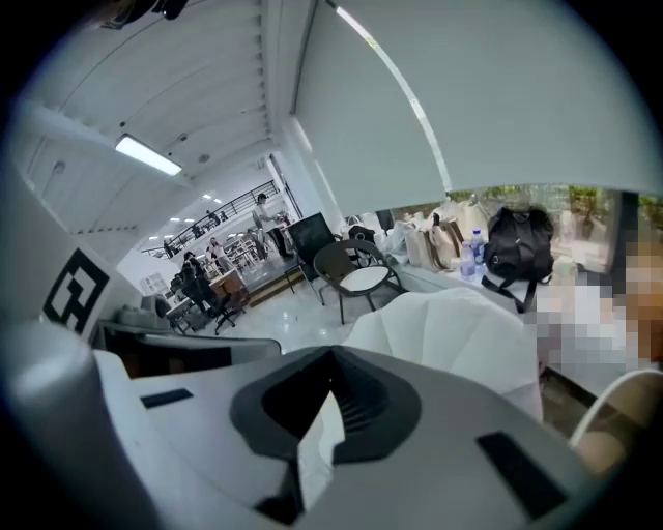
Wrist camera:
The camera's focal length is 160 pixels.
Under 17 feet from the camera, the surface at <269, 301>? Yes
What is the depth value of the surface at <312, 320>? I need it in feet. Roughly 5.2 feet
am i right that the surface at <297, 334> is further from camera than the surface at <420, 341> Yes
